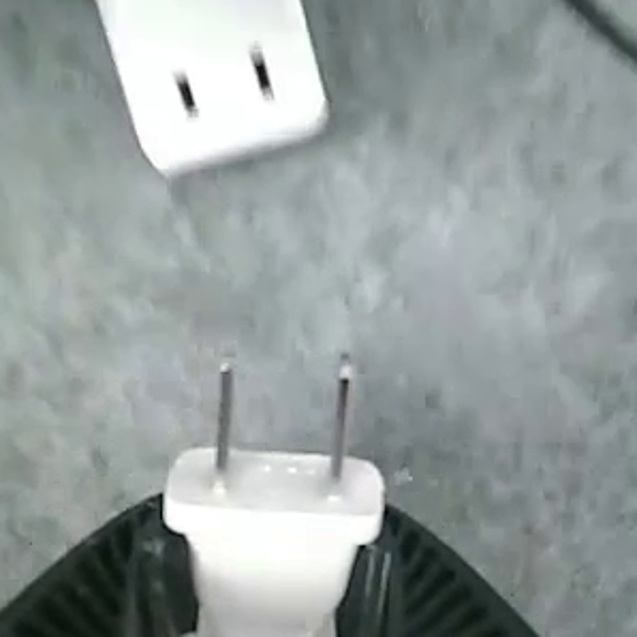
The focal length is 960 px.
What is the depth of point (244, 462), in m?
0.119
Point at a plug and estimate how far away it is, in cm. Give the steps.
Pixel: (274, 524)
Opposite edges: (194, 571), (382, 520)
Size in pixels = √((382 - 194)² + (571 - 520)²) = 195 px
Real size ≈ 2.3 cm
Depth = focal length · real size / size in pixels = 960 · 2.3 / 195 = 11.3 cm
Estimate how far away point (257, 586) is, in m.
0.113
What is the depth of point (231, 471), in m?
0.117
